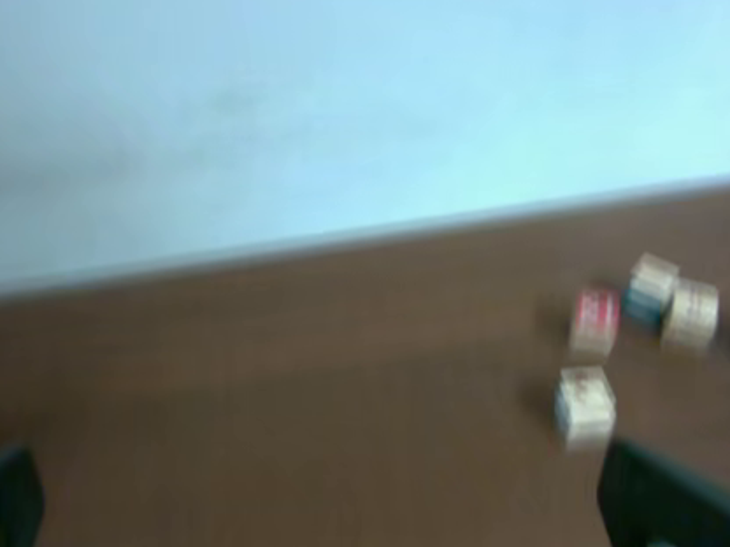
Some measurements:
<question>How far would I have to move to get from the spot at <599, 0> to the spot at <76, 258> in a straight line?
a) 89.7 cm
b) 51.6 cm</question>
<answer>b) 51.6 cm</answer>
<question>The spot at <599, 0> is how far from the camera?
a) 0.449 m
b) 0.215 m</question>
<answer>a) 0.449 m</answer>
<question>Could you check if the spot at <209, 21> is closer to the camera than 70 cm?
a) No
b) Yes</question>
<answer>b) Yes</answer>
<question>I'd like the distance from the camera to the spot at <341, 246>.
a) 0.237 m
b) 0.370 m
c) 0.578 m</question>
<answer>c) 0.578 m</answer>
